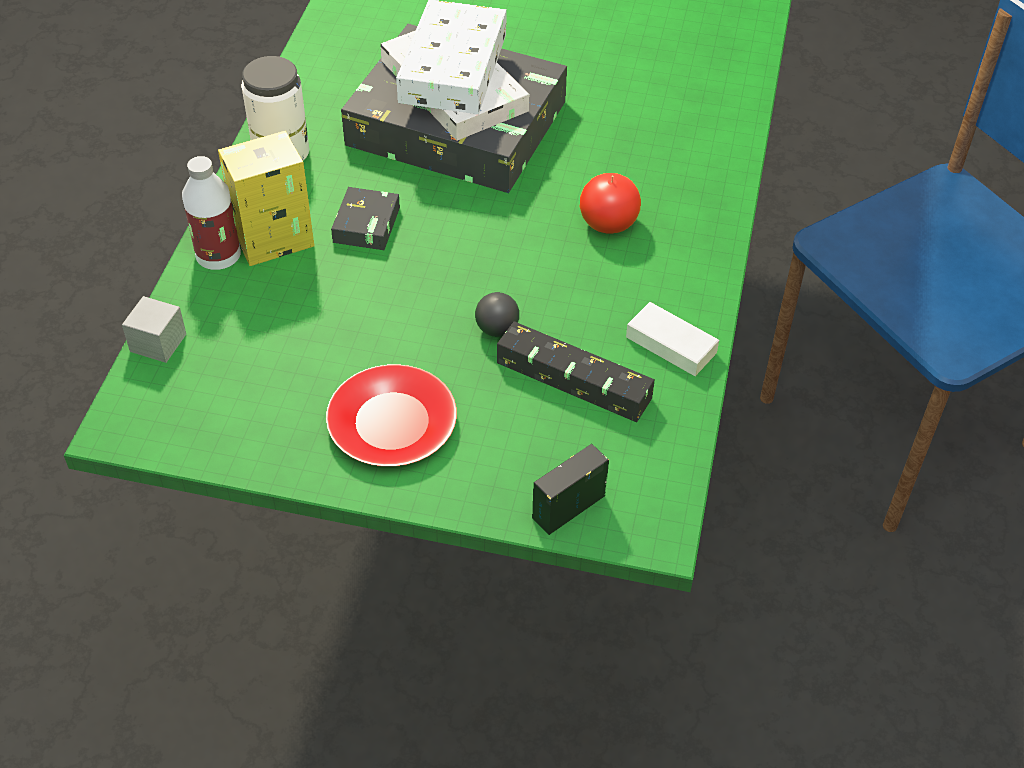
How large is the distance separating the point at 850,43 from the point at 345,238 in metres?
2.278

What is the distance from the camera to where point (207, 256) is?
1.855 meters

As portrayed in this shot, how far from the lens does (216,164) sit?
341.0 cm

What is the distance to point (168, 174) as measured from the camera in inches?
133.29

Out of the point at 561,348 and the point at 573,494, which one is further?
the point at 561,348

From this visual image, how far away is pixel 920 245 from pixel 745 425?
1.756 feet

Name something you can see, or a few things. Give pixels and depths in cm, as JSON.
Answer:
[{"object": "box", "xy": [575, 371], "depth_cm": 171.6}, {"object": "block", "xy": [672, 338], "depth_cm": 176.7}]

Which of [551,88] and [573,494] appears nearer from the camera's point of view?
[573,494]

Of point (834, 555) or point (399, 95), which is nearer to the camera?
point (399, 95)

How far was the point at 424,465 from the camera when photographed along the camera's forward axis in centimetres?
167.0

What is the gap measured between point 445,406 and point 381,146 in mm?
482

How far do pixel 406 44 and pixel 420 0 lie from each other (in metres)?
0.267

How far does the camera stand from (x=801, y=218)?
331.2cm

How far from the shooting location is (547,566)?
2.687 meters

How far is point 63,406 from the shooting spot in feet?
9.594

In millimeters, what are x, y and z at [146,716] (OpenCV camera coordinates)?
(-642, 584, 2479)

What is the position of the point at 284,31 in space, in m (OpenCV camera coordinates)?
(-0.605, -0.938, 3.753)

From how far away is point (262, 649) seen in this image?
2.566 meters
